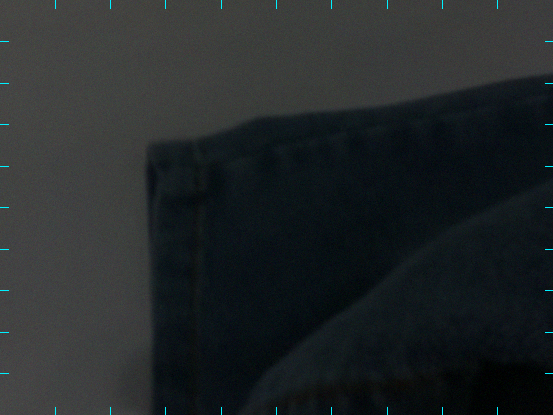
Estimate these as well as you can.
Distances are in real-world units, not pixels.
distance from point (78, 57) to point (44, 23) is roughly 0.9 inches
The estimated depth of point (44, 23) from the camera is 12.0 inches.
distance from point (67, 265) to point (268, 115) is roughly 4.0 inches
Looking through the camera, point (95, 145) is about 11.2 inches away.
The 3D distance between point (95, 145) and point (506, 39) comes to 7.3 inches.
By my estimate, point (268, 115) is 11.4 inches from the camera.
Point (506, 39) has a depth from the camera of 12.3 inches.
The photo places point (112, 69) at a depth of 11.7 inches.
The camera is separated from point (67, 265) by 10.5 inches.
